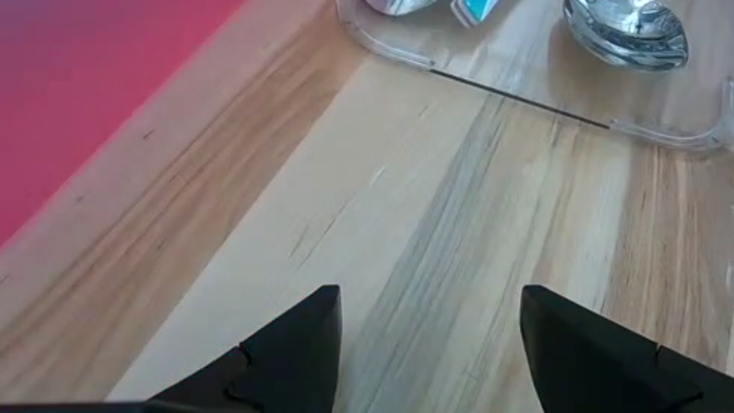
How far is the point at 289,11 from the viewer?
0.178m

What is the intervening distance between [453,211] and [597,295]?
44mm

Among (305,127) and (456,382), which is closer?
(456,382)

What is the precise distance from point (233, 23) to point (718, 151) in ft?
0.555

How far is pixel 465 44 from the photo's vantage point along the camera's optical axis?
0.555 ft

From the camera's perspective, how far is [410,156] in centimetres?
14.6

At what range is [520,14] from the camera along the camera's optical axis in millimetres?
177

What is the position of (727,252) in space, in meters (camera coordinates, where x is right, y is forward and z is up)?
(0.104, 0.134, -0.013)

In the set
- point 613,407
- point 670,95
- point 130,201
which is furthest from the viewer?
point 670,95

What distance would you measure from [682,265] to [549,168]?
46 millimetres

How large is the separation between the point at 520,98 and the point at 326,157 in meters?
0.068

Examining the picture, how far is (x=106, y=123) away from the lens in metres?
0.145

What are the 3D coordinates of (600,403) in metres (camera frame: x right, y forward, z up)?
(0.036, 0.071, -0.030)

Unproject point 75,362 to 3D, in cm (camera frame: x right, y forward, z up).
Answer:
(-6.7, 11.2, -3.6)

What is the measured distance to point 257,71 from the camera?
0.162 meters

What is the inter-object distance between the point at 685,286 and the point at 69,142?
0.177m

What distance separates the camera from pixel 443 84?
162 millimetres

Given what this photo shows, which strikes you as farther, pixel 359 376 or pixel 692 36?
pixel 692 36

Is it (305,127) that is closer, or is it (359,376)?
(359,376)

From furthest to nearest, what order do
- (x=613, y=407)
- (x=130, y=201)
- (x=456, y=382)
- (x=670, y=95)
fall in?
(x=670, y=95), (x=130, y=201), (x=456, y=382), (x=613, y=407)

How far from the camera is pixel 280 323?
0.275ft

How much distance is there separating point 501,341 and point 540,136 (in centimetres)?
6.9

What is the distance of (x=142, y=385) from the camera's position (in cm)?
11.0
